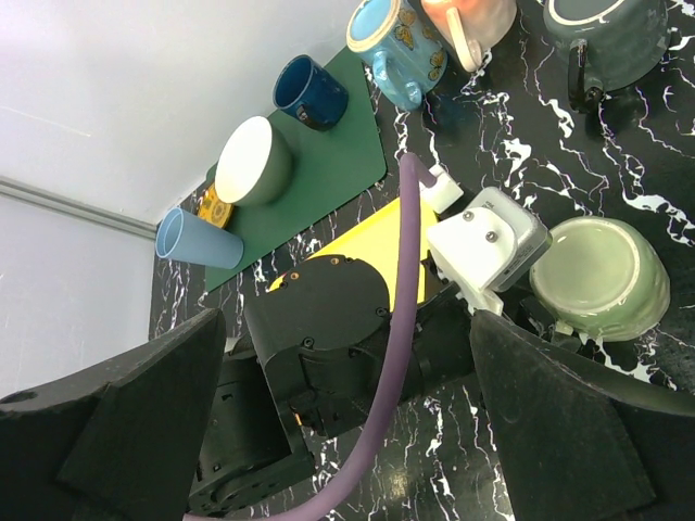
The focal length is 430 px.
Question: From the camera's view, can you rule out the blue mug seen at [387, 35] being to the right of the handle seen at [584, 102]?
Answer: Yes.

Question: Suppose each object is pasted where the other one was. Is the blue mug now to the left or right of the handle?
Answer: Right.

